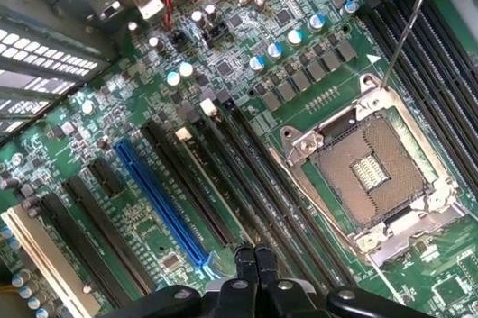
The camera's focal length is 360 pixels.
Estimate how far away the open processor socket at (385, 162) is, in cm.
21.3
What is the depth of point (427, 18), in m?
0.203
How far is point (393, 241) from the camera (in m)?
0.208
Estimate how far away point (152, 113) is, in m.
0.220
